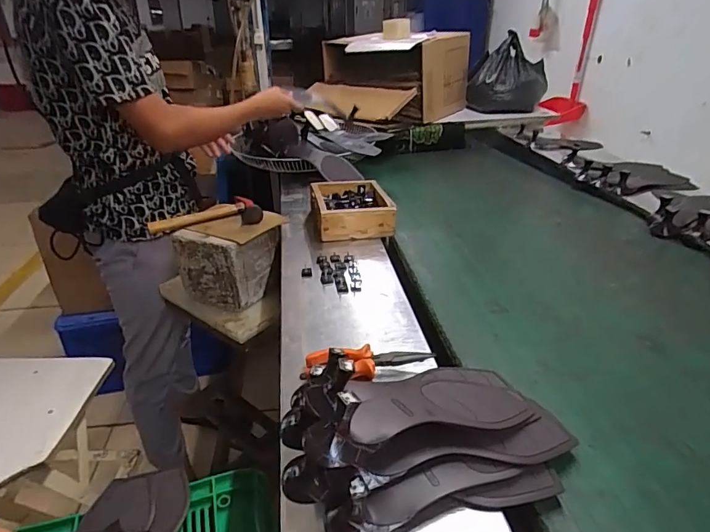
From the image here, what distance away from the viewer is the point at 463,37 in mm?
1758

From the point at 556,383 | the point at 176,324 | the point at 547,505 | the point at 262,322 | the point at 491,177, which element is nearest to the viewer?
the point at 547,505

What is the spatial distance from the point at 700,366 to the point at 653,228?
433mm

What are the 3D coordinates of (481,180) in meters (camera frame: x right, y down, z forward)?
(0.387, -0.263, 1.406)

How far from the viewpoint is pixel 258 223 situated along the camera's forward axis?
88.8 cm

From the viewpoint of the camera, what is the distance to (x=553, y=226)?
3.245ft

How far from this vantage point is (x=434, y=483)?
1.371 feet

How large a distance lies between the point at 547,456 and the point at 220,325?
0.620m

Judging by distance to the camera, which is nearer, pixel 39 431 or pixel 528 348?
pixel 528 348

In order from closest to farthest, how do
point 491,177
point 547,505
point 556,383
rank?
point 547,505
point 556,383
point 491,177

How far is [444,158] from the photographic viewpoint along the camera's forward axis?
1668mm

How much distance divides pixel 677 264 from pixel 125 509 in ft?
3.237

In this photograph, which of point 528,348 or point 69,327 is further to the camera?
point 69,327

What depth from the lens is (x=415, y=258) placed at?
2.890ft

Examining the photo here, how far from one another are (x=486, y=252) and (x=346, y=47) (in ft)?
4.062

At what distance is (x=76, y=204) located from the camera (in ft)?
3.160

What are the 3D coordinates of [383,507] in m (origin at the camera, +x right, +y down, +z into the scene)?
(0.024, 0.210, 0.402)

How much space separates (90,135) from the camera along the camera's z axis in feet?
2.946

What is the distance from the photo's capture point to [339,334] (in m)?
0.642

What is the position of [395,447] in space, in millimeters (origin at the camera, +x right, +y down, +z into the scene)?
(37, 168, 427)

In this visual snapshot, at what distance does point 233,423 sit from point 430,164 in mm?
1050

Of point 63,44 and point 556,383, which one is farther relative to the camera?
point 63,44

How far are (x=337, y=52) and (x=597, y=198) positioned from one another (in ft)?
3.740
